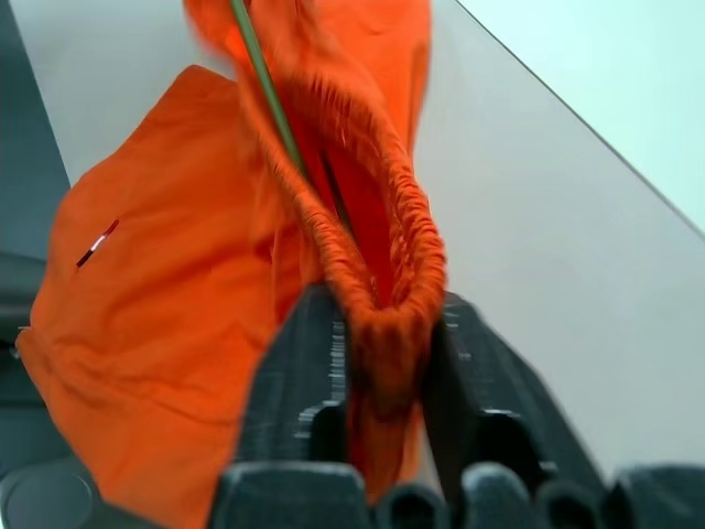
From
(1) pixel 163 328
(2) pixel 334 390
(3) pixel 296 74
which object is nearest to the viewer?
(2) pixel 334 390

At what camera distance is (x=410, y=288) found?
76 mm

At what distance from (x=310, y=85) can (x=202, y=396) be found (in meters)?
0.142

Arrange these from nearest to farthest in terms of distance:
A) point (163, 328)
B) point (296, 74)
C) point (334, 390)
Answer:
point (334, 390)
point (296, 74)
point (163, 328)

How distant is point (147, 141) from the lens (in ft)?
0.956

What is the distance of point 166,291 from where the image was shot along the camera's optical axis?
232mm

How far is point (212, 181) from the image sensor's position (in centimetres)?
27.5

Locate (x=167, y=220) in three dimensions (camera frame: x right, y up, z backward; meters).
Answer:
(-0.109, 0.026, -0.264)

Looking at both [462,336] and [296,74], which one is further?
[296,74]

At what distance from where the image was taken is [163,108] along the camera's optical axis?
30.0cm

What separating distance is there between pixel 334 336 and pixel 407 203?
0.032 m

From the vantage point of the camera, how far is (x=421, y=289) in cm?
7.2

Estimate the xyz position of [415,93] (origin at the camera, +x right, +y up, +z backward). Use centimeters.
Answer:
(4.5, 11.0, -28.0)

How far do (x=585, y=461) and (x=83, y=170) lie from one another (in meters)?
0.327

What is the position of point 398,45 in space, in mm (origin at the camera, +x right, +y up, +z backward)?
(32, 136, -271)

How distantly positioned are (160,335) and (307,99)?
6.03 inches

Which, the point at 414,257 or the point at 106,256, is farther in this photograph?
the point at 106,256

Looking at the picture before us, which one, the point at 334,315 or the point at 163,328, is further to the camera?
the point at 163,328

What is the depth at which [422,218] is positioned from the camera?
0.081 m

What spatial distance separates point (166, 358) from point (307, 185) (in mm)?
142

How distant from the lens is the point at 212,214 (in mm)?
258

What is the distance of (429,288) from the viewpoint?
7.2 centimetres

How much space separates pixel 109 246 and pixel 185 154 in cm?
7.6
